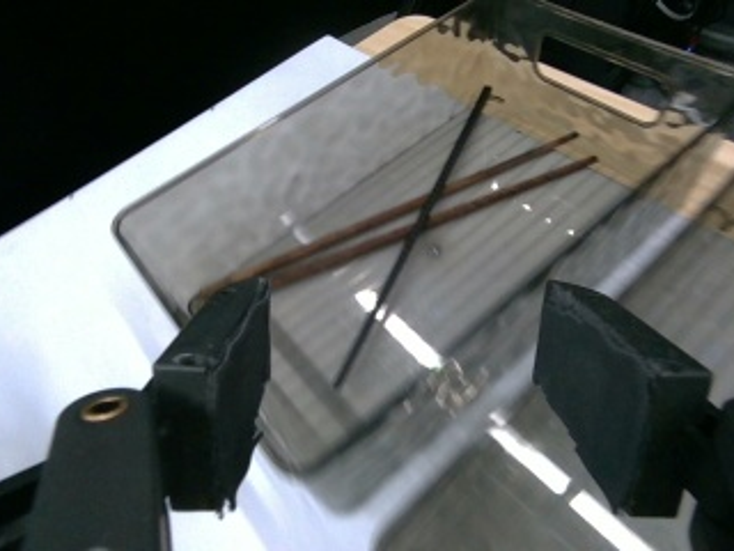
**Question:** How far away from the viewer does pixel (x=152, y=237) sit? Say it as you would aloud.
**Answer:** ten inches

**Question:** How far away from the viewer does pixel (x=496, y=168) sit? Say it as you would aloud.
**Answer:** twelve inches

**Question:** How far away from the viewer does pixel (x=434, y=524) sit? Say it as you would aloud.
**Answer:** eight inches

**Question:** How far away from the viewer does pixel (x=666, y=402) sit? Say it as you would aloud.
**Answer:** three inches

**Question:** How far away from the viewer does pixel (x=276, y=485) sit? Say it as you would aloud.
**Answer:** nine inches

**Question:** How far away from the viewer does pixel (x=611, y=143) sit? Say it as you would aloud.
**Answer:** twelve inches

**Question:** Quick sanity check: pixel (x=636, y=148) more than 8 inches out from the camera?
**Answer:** yep

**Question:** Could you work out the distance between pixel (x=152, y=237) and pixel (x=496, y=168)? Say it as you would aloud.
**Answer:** eight inches

